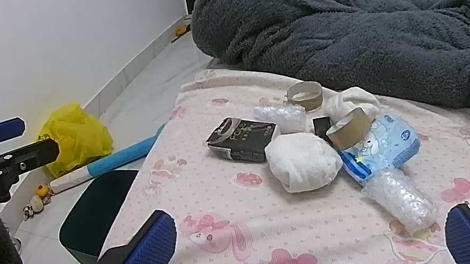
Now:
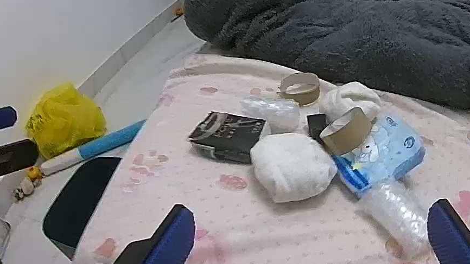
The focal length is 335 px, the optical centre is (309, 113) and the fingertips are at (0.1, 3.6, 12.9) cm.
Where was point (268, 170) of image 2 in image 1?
[282, 164]
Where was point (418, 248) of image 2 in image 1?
[418, 225]
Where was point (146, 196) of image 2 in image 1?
[168, 196]
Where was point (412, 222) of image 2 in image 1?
[411, 202]
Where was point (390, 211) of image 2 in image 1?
[391, 194]
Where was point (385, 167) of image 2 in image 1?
[385, 158]
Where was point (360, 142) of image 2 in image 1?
[362, 138]
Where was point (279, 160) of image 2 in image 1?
[291, 155]
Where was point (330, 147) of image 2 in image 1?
[335, 143]
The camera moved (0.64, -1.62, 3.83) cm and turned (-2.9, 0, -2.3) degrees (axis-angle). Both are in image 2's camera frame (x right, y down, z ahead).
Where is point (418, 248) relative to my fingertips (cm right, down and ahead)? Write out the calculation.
Match in image 1: (418, 225)
Lens distortion: too large to triangulate
Estimated depth ≈ 22.5 cm
Right of the camera ≈ 8.1 cm
Down from the camera ≈ 10.1 cm
From the fingertips = (right, down, depth) − fingertips = (8.1, 10.1, 22.5) − (0.1, 3.6, 12.9) = (8.0, 6.5, 9.6) cm
Between the fingers? no
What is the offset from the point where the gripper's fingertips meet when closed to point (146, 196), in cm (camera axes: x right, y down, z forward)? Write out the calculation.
Match in image 1: (168, 196)
Lens distortion: too large to triangulate
Estimated depth ≈ 29.3 cm
Right of the camera ≈ -16.0 cm
Down from the camera ≈ 8.2 cm
From the fingertips = (right, down, depth) − fingertips = (-16.0, 8.2, 29.3) − (0.1, 3.6, 12.9) = (-16.1, 4.6, 16.4) cm
Between the fingers? no
